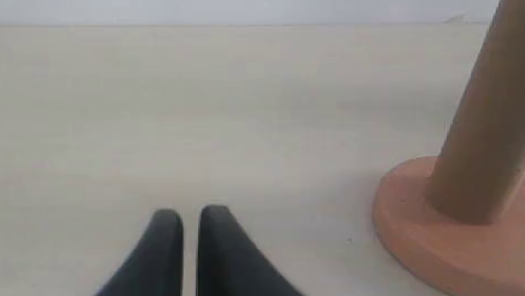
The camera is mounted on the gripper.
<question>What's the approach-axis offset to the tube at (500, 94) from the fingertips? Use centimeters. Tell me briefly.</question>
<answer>Something like 19.5 cm.</answer>
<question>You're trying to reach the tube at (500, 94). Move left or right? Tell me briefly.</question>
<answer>Easy: right.</answer>
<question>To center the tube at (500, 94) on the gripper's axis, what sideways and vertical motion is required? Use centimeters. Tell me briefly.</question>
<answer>Shift 17.1 cm to the right and 2.1 cm down.</answer>
